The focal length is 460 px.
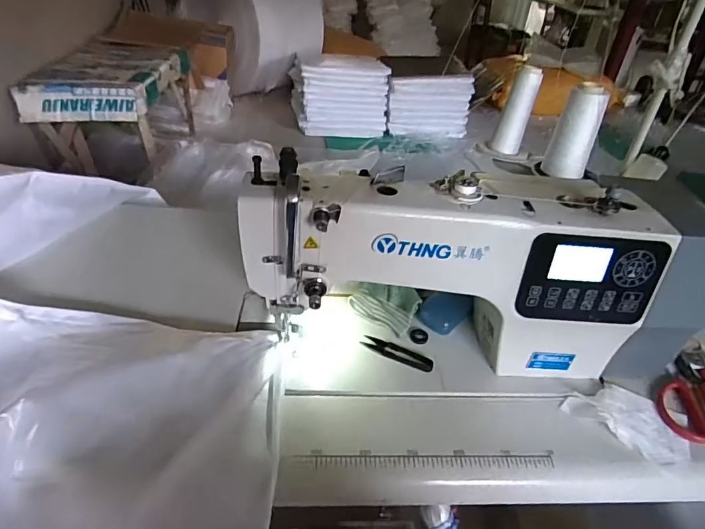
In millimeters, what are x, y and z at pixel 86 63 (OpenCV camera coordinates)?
(-1193, -902, 2101)

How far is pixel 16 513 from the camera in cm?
42.7

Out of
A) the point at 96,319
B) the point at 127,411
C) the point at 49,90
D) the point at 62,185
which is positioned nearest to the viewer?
the point at 127,411

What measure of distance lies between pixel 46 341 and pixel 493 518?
99.4 centimetres

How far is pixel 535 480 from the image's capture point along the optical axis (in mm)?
493

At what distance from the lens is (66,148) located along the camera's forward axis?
2161mm

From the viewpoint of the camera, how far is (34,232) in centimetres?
71.9

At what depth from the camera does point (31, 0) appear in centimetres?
205.1

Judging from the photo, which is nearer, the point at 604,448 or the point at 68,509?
the point at 68,509

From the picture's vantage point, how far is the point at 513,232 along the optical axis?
0.47 meters

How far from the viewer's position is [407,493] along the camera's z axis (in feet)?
1.59

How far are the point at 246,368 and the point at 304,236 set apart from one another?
0.19 m

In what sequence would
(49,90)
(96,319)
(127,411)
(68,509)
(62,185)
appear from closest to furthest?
(68,509), (127,411), (96,319), (62,185), (49,90)

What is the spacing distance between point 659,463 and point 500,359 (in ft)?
0.66

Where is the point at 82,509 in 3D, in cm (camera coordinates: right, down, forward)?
(-25.3, 23.0, 44.3)

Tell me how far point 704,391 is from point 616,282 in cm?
24.1

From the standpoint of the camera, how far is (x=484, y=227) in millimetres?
470

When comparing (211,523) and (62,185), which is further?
(62,185)

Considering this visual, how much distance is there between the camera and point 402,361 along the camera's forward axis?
1.984 feet

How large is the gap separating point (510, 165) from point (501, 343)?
50.7 centimetres

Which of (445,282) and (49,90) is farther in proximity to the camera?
(49,90)

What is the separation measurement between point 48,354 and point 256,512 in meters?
0.30

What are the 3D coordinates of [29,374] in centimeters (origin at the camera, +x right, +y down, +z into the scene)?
(-34.9, 11.9, 50.9)
